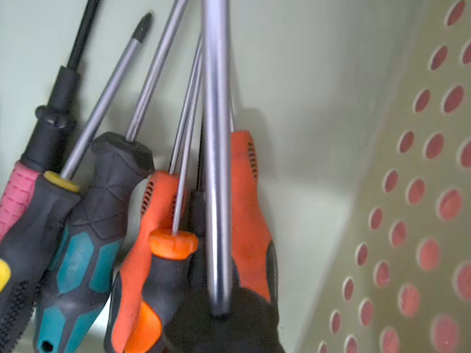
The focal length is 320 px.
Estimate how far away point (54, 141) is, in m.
0.137
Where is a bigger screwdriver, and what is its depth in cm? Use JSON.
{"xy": [43, 155], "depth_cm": 13.7}
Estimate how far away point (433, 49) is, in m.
0.124
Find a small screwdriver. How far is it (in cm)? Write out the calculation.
Pixel: (172, 243)
Edge pixels: (150, 233), (198, 243)
Size in the image = √((198 - 150)² + (243 - 233)²) = 49 px
Actual size ≈ 2.0 cm
Depth = focal length · actual size / size in the image = 320 · 2.0 / 49 = 13.1 cm
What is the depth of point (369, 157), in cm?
14.4
